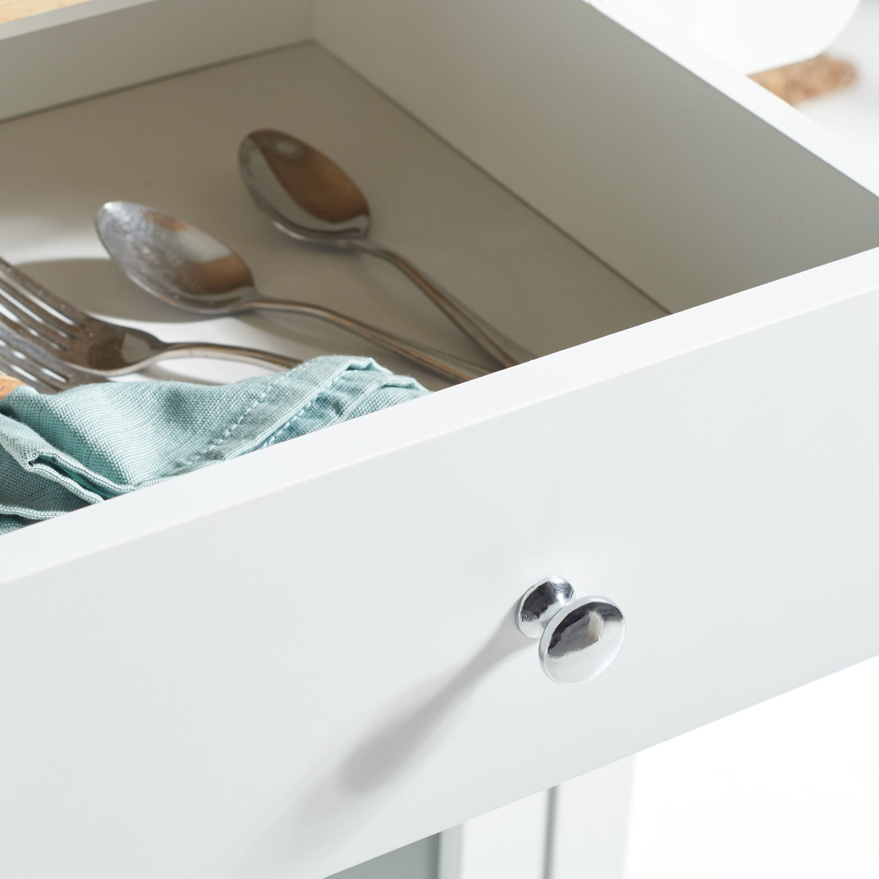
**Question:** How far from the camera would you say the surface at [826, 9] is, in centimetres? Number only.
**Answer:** 95.5

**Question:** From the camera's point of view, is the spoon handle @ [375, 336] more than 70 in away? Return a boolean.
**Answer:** false

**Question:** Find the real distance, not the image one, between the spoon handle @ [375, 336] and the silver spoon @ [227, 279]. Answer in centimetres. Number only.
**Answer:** 6.1

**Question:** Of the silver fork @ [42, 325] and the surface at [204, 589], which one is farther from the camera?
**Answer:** silver fork @ [42, 325]

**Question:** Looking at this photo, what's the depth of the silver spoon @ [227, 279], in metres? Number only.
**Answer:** 0.841

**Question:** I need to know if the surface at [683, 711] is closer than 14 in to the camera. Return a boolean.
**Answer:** false

